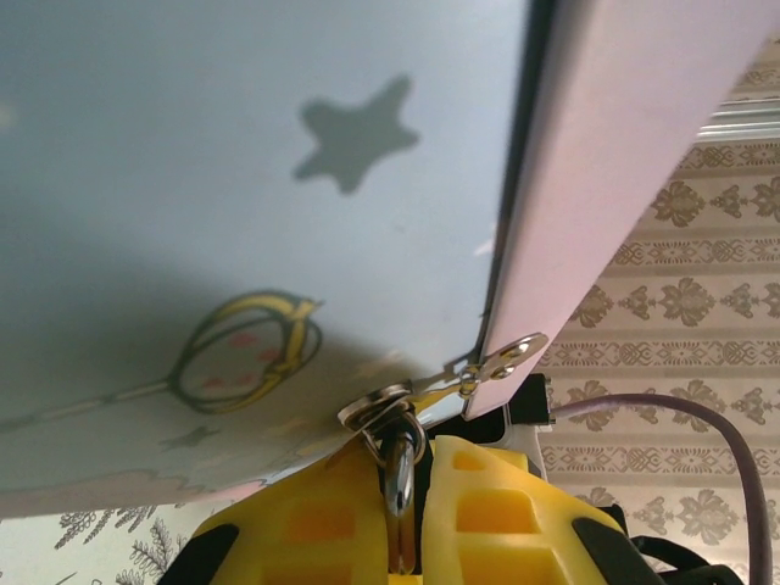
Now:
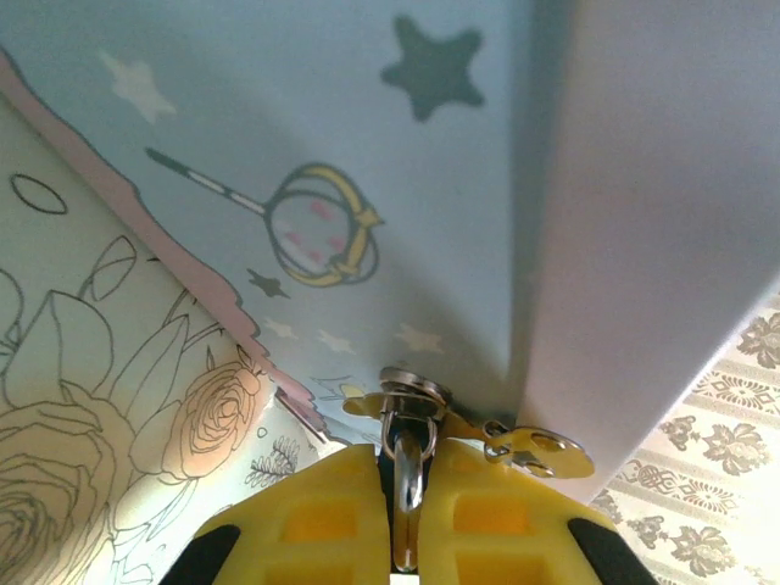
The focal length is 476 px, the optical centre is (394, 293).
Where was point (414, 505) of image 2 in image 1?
moved
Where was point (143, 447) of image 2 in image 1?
out of view
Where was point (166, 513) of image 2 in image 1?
out of view
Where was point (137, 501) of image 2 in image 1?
out of view
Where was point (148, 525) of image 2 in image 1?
out of view
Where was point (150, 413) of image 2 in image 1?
out of view
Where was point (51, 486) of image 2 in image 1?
out of view
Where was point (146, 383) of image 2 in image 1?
out of view
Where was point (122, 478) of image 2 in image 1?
out of view
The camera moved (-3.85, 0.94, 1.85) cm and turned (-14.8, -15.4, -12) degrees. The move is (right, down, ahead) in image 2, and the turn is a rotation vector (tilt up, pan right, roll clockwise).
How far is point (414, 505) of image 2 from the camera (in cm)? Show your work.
Match in image 1: it moved, so can't triangulate
Depth by eye: about 7.1 cm
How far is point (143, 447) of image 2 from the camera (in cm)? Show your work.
Match in image 1: out of view, so can't triangulate
Depth by eye: about 8.5 cm
